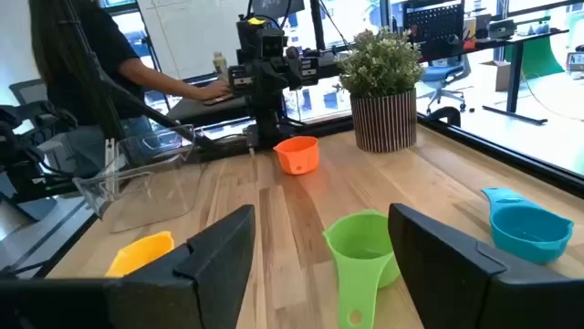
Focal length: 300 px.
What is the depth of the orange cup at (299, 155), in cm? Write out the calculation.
True span ≈ 8.2 cm
Endpoints: (279, 162), (318, 149)
Apparent span = sqrt((318 - 279)^2 + (162 - 149)^2) = 41 px
Depth = focal length * true span / apparent span = 300 * 8.2 / 41 = 60.0 cm
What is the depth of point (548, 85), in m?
2.80
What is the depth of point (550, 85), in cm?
279.6
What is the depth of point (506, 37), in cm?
216.4
